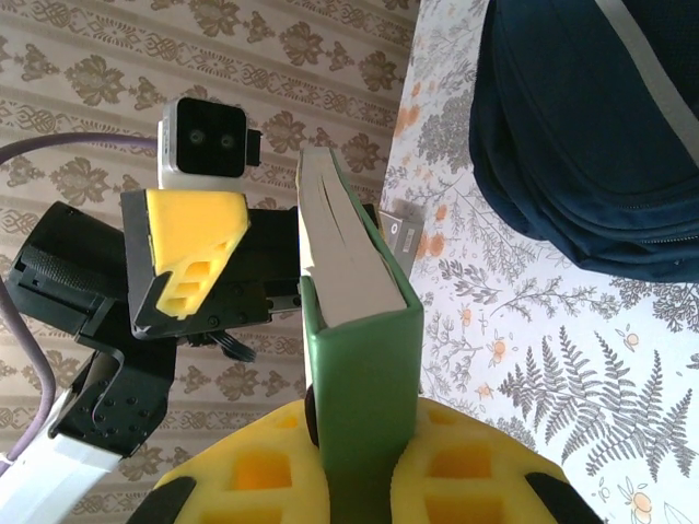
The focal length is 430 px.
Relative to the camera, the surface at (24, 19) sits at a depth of 55.0 cm.
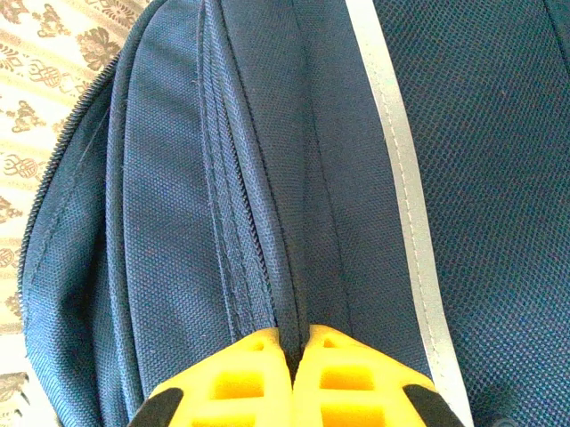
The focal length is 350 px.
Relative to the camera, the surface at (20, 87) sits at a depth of 48.5 cm.
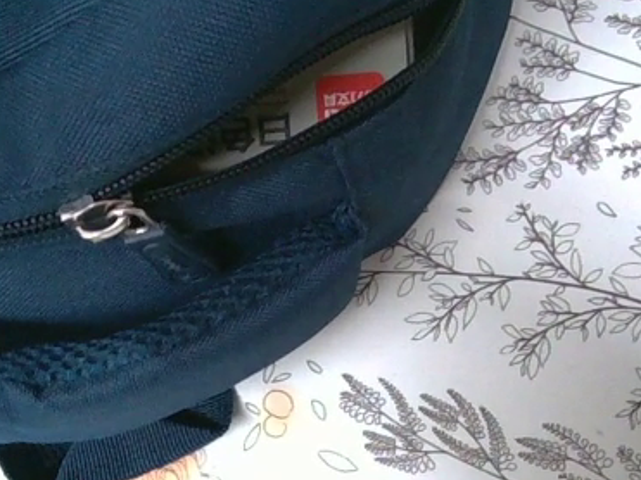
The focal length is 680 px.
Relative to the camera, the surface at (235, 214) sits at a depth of 14.4 cm.
